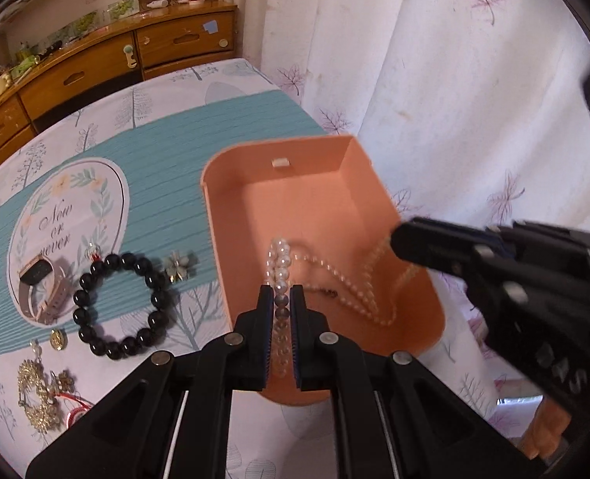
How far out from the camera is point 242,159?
0.585ft

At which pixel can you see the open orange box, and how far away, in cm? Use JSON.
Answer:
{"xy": [250, 176], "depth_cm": 19.9}

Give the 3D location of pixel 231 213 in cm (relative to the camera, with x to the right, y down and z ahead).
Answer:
(-5.2, -2.1, 18.9)

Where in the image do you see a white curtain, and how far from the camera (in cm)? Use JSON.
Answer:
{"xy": [445, 98], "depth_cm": 20.4}

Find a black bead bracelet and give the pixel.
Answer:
(119, 304)

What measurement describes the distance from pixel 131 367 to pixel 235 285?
0.10 m

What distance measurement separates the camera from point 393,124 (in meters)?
0.28

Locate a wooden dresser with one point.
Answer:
(94, 67)

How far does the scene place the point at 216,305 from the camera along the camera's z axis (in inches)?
6.28

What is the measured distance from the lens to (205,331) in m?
0.15

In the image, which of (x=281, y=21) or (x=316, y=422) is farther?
(x=281, y=21)

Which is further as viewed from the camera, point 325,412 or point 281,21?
point 281,21

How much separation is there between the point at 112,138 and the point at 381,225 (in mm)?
326

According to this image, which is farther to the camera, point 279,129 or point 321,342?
point 279,129

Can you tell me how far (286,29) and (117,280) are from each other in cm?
58.2

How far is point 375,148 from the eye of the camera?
332 millimetres

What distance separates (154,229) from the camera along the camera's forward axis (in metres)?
0.18

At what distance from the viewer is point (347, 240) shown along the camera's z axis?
7.79 inches

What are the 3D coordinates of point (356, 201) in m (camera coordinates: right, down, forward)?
(0.057, -0.034, 0.213)

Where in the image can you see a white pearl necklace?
(328,272)

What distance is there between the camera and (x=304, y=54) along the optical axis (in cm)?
44.2

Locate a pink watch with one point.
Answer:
(41, 289)
